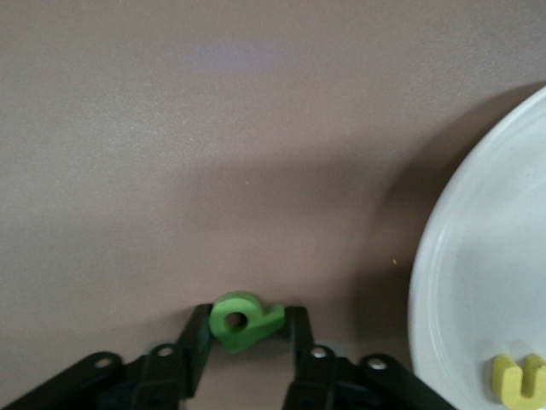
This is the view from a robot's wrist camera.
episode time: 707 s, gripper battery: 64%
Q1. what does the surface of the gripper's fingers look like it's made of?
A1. black plastic, maybe with metal screws

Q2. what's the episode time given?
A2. the episode time is 707 s.

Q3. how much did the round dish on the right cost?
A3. the photo doesn't show a price, so i can't tell what it cost.

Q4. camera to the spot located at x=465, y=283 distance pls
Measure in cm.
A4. 14.8cm

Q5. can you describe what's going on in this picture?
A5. a black gripper at the bottom is holding a green piece with a round hole in it, over a plain greyish-brown surface. on the right, part of a round white dish is in view with a yellow piece in it. soft shadows fall across the surface.

